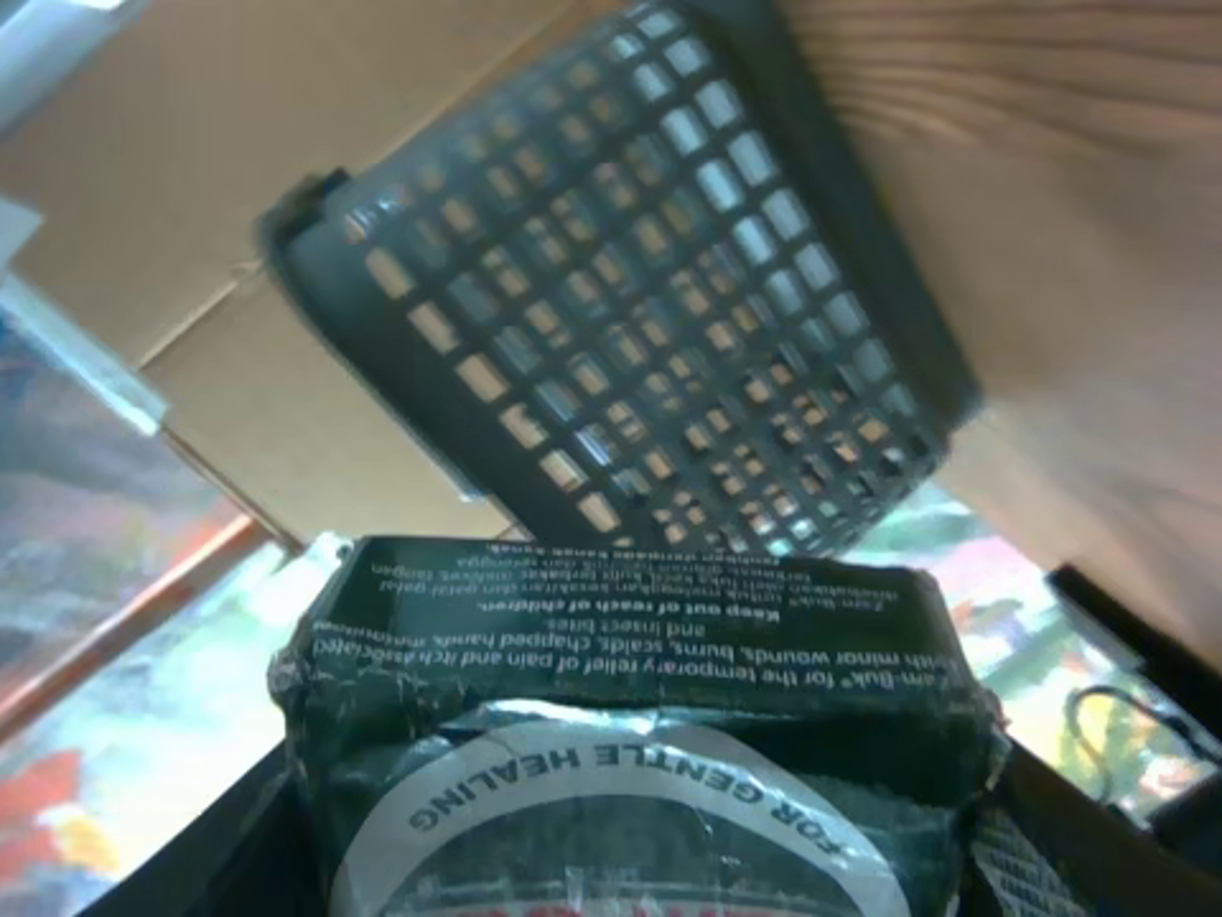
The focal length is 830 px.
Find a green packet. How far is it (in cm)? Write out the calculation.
Pixel: (645, 734)
Opposite edges: (288, 727), (994, 727)
Apparent span = 994 − 288 = 706 px
True span ≈ 5.8 cm
Depth = focal length × true span ÷ apparent span = 830 × 5.8 ÷ 706 = 6.8 cm
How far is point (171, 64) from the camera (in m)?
0.70
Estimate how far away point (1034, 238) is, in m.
0.34
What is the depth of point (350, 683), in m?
0.07
